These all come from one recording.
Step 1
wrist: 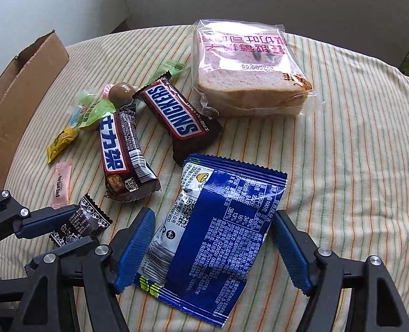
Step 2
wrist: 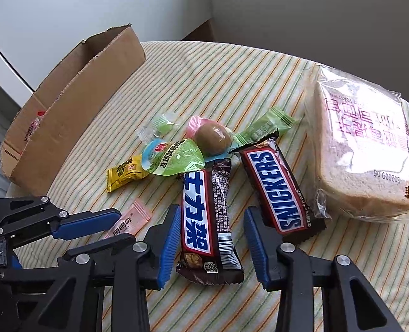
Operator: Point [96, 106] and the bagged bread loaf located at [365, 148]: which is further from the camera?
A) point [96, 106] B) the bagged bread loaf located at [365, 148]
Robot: A
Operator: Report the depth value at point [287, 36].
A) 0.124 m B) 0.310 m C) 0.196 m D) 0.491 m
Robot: D
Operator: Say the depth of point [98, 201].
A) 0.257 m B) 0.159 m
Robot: B
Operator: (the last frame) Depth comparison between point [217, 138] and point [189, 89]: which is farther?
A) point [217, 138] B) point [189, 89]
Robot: B
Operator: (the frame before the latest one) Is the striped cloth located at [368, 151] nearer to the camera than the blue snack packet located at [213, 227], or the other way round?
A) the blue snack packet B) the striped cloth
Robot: A
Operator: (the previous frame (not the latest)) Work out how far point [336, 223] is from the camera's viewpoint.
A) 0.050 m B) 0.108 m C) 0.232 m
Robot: B
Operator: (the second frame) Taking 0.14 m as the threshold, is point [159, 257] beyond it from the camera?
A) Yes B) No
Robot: B
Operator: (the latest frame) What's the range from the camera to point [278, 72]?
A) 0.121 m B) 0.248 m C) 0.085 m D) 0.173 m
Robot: D
